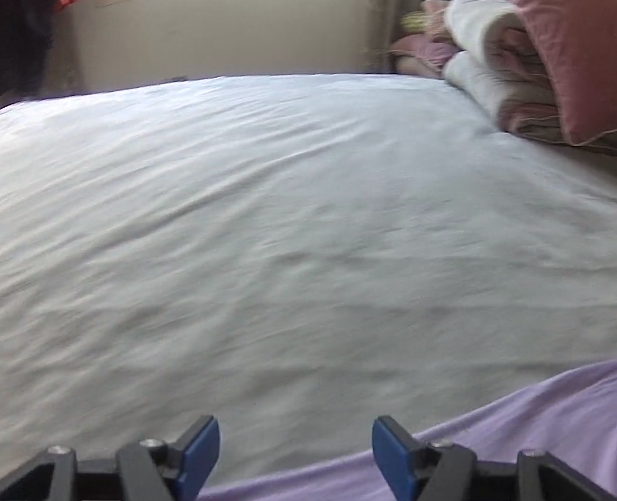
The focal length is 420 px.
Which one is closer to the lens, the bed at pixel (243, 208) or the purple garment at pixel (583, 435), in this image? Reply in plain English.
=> Between the bed at pixel (243, 208) and the purple garment at pixel (583, 435), the one closer to the camera is the purple garment.
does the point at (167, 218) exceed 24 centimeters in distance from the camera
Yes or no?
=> Yes.
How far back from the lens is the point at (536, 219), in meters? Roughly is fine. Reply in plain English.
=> The distance from the camera to the point at (536, 219) is 0.42 meters.
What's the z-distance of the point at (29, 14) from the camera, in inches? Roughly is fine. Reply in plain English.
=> Measured from the camera, the point at (29, 14) is 60 inches away.
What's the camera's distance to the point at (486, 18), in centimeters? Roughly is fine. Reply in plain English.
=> The distance from the camera to the point at (486, 18) is 74 centimeters.
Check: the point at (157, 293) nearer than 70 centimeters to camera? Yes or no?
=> Yes.
